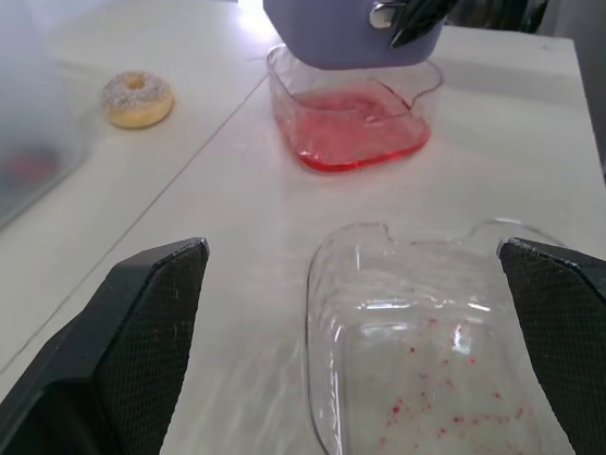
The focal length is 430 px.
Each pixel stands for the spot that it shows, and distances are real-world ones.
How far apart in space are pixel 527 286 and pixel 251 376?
210mm

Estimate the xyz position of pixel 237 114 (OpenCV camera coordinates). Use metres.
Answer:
(-0.074, -0.127, 0.486)

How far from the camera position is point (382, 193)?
0.387 m

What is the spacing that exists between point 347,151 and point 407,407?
223 mm

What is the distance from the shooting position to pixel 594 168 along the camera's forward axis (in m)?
0.409

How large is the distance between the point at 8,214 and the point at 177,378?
1.207 feet

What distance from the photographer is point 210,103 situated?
0.504 m

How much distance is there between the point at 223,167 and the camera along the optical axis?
421mm

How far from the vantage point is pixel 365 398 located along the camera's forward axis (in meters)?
0.255

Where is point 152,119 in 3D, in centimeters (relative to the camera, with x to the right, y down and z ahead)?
(-16.4, -11.8, 46.9)

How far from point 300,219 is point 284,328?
0.107 metres

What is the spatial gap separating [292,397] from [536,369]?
0.628 feet

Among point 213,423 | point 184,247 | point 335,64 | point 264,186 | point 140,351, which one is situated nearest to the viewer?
point 140,351

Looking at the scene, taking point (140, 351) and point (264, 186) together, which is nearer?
point (140, 351)

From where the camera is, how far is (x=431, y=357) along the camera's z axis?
0.897ft

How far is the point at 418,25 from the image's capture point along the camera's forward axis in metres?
0.312

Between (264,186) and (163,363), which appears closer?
(163,363)

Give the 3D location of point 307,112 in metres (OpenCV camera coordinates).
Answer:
(0.004, -0.096, 0.358)

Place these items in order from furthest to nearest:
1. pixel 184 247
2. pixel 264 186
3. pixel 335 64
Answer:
1. pixel 264 186
2. pixel 335 64
3. pixel 184 247

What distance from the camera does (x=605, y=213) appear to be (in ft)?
1.198

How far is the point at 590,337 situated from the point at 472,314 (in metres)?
0.242

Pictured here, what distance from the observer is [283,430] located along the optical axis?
0.242 metres

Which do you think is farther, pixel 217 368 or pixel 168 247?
pixel 217 368
